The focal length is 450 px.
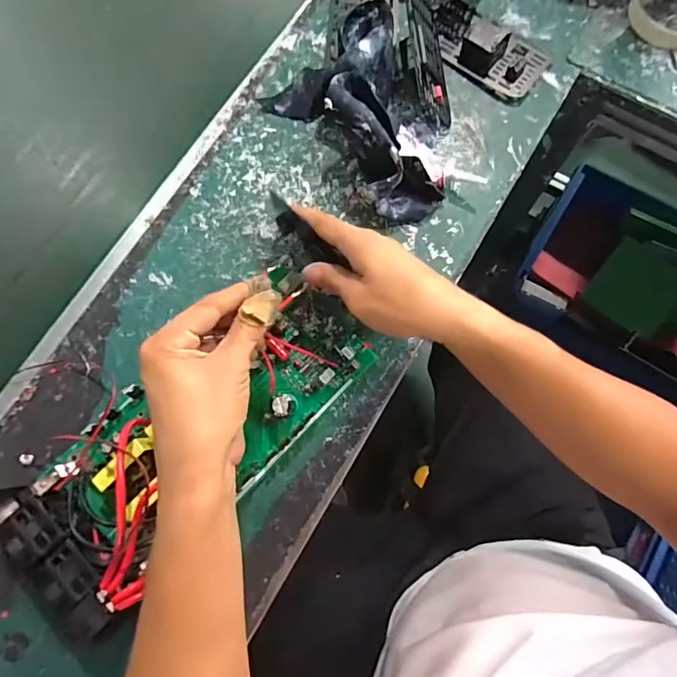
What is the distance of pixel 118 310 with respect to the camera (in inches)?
16.46

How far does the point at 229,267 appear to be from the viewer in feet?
1.371

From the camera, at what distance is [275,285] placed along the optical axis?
39.5cm

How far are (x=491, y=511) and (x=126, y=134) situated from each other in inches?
33.05

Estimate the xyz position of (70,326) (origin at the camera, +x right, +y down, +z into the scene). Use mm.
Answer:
(-239, -12, 424)

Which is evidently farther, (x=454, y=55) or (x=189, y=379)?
(x=454, y=55)

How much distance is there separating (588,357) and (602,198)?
339 mm

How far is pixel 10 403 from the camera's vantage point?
0.415 m

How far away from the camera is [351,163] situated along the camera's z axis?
40.5cm

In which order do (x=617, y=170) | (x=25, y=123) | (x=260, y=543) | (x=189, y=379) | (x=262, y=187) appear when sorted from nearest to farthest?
(x=189, y=379) → (x=260, y=543) → (x=262, y=187) → (x=25, y=123) → (x=617, y=170)

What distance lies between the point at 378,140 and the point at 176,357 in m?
0.231

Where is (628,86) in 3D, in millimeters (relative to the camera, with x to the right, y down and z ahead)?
(293, -254, 414)

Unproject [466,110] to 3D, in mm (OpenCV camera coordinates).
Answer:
(129, -229, 427)

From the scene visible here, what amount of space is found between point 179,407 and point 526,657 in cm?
28.7

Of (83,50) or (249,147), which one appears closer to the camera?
(249,147)

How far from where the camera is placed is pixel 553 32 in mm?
434

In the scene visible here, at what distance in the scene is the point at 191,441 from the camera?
0.266m

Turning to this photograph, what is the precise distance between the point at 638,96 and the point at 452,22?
20.3 cm

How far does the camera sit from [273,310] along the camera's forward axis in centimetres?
31.3

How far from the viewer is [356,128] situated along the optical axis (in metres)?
0.363

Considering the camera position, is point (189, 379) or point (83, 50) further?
point (83, 50)

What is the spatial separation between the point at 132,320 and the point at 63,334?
0.064m

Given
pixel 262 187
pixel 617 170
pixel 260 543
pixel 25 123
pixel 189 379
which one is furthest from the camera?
pixel 617 170
